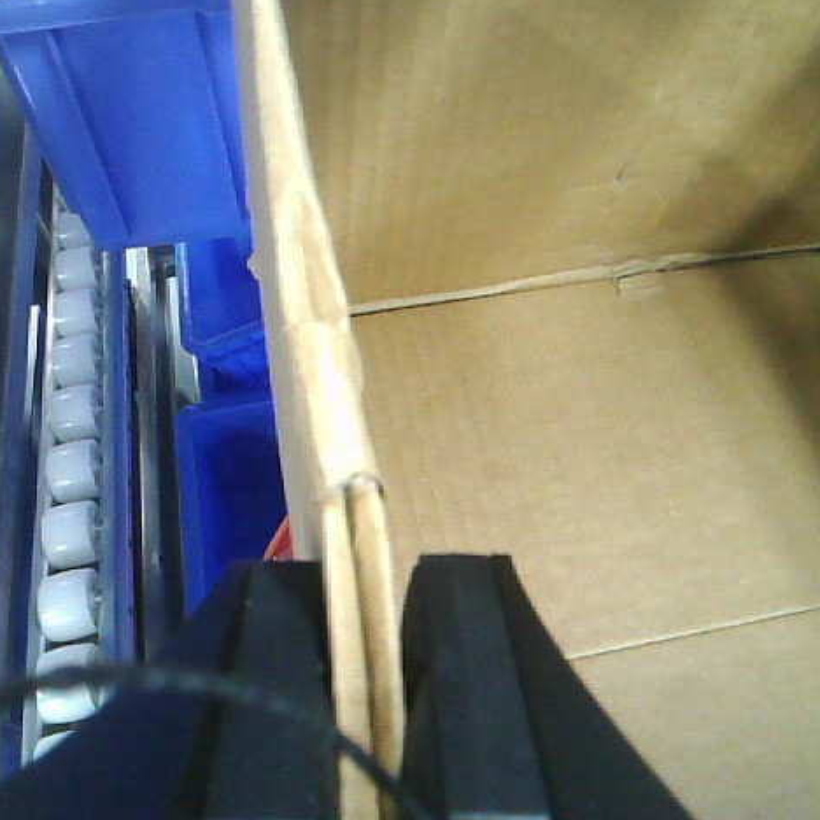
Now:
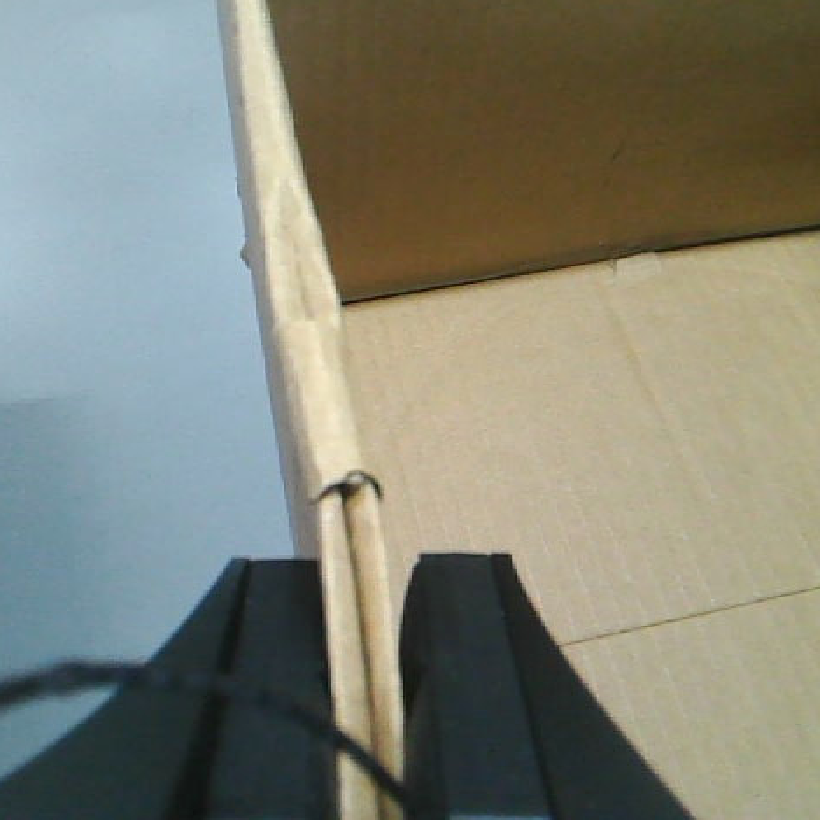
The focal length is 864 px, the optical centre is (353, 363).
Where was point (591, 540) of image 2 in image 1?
[681, 554]
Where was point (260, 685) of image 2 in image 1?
on the gripper
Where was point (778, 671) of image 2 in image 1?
out of view
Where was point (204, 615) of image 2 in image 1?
on the gripper
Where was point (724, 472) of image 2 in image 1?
out of view
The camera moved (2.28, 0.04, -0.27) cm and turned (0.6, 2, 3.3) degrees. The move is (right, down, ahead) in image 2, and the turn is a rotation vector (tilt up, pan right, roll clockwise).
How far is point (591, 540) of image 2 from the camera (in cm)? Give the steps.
In image 1: (681, 554)
Lens distortion: small
With the camera's turn undone = (681, 554) rotated by (-0.6, -2, -3.3) degrees = (658, 543)
Parallax in x = 658 - 591 = 67 px
Pixels from centre = 658 - 353 = 305 px
Depth = (focal length · move right - pixels from centre · move ahead) / parallax = (864 · 2.28 - 305 · (-0.27)) / 67 = (1969.92 - (-82.35)) / 67 = 2052.27 / 67 = 30.6 cm
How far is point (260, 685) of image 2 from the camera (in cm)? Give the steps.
In image 1: it moves with the camera, so can't triangulate
Depth by eye ≈ 8.6 cm
